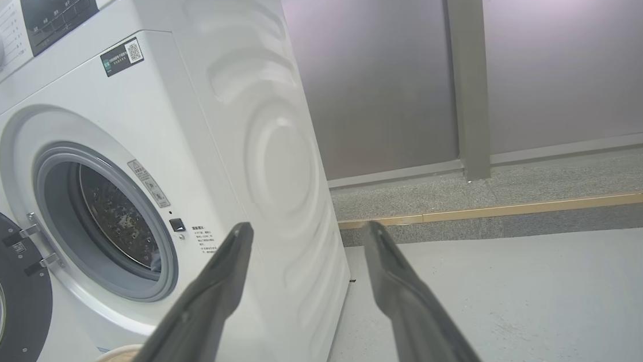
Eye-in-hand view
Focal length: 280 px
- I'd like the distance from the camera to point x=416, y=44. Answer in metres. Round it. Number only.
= 1.12
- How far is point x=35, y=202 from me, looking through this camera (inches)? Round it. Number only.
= 20
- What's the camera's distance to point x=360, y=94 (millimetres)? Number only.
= 1232
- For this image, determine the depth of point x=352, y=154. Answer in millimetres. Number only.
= 1337
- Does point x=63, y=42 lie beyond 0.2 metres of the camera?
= Yes.
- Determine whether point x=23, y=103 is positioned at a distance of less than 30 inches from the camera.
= Yes.
